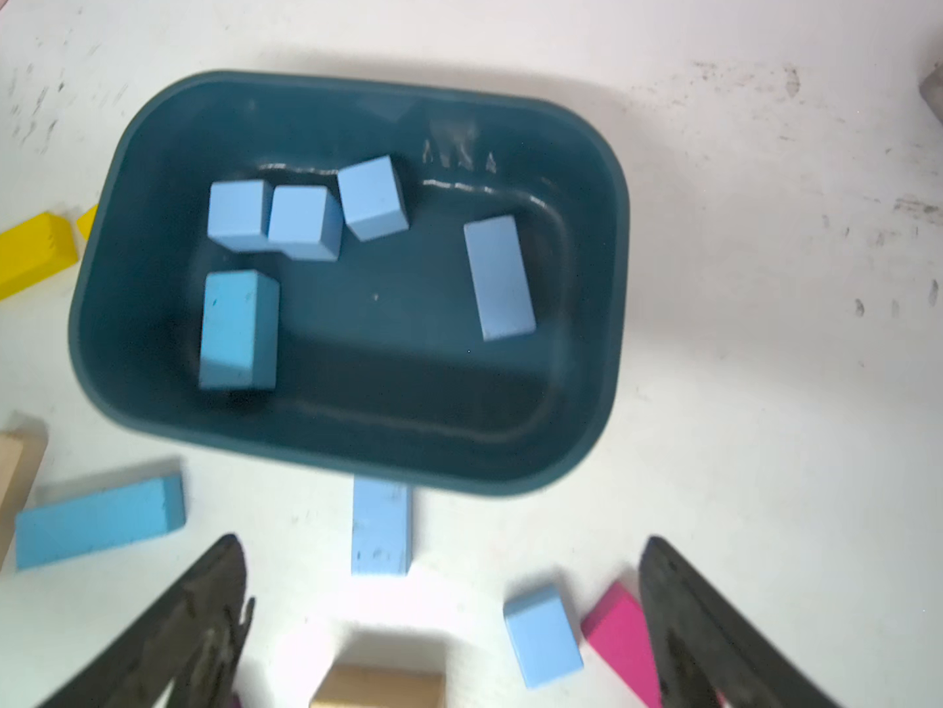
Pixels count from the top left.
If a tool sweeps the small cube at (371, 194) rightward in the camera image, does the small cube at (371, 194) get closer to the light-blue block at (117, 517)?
no
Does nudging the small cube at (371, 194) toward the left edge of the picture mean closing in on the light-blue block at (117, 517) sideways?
yes
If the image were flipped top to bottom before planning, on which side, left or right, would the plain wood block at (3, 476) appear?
left
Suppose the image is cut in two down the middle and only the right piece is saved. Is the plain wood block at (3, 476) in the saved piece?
no
